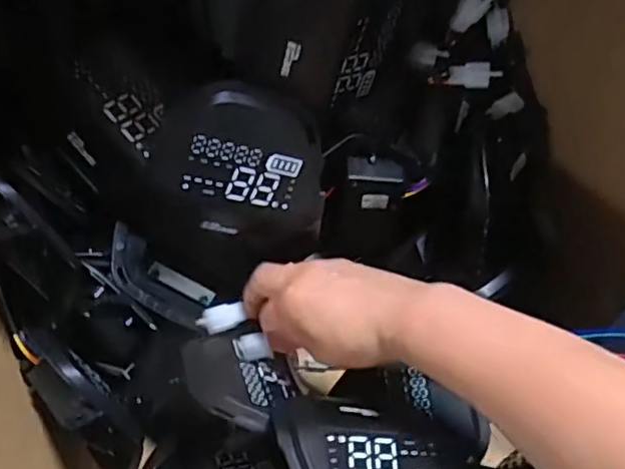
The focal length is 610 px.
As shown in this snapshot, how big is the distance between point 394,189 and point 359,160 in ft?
0.119

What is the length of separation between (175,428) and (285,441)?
0.150 m

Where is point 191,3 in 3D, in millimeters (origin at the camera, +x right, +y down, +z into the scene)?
(-77, -148, 396)

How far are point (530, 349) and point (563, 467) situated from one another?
5.6cm

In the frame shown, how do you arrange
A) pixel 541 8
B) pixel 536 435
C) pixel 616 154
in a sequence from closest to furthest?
pixel 536 435 < pixel 616 154 < pixel 541 8

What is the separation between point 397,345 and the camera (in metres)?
0.360

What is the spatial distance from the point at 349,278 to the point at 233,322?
11.6cm

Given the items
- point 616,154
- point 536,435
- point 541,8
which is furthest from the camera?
point 541,8

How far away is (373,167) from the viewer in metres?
0.477

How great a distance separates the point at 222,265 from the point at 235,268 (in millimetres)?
11

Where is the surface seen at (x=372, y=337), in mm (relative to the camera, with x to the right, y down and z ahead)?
(36, 63, 372)

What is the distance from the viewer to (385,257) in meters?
0.535

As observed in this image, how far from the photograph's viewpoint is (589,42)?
40.1cm

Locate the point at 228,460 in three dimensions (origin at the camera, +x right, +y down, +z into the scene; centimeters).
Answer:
(-6.2, 16.8, 45.6)

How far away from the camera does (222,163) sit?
41.1 centimetres

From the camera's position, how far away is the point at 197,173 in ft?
1.340

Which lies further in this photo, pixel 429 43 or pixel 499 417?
pixel 429 43

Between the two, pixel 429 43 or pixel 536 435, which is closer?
pixel 536 435

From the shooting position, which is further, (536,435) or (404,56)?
(404,56)

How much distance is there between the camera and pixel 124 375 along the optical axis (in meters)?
0.482

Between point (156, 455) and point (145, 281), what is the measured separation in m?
0.141

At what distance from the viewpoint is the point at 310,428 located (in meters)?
0.361

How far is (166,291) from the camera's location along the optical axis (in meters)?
0.480
